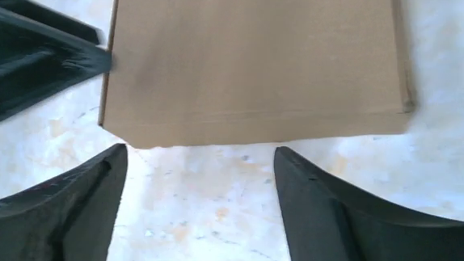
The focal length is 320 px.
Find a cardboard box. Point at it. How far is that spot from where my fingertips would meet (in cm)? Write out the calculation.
Where the fingertips would meet: pixel (197, 157), depth ≈ 14.9 cm
Cardboard box: pixel (258, 32), depth ≈ 25.3 cm
Forward = object depth - fingertip depth = 25.3 - 14.9 = 10.4 cm
Right of the fingertips ≈ 4.6 cm
Down from the fingertips ≈ -8.5 cm
Distance = √(forward² + right² + down²) = √(10.4² + 4.6² + (-8.5)²) = 14.2 cm
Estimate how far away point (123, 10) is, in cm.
32.8
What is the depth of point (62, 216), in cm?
8.4
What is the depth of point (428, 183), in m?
0.230
